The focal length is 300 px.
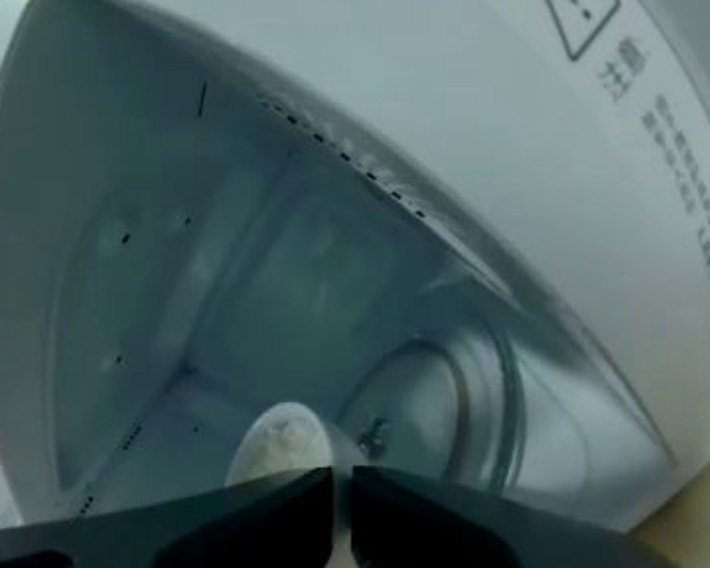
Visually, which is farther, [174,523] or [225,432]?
[225,432]

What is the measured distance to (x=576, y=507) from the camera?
0.08 meters

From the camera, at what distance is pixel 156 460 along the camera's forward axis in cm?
22.1

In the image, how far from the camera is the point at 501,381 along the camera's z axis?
14.6 cm

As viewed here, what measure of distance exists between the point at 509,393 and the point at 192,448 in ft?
1.00

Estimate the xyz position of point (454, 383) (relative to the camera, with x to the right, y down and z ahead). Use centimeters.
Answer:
(6.4, 6.3, 17.8)

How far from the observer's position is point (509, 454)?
117 millimetres

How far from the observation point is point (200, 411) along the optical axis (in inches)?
12.01

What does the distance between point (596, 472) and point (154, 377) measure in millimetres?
336

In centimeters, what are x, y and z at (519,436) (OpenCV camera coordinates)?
(7.8, 6.9, 11.8)

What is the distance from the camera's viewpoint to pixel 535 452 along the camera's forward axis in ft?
0.35

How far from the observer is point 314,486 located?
0.266 ft

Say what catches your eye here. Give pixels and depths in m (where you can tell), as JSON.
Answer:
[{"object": "turntable", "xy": [440, 385], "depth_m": 0.189}, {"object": "bowl", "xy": [277, 444]}, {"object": "microwave", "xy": [507, 58]}]

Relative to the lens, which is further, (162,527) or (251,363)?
(251,363)

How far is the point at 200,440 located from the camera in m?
0.28

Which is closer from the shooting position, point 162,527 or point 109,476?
point 162,527

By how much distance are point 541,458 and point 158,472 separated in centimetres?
30.2
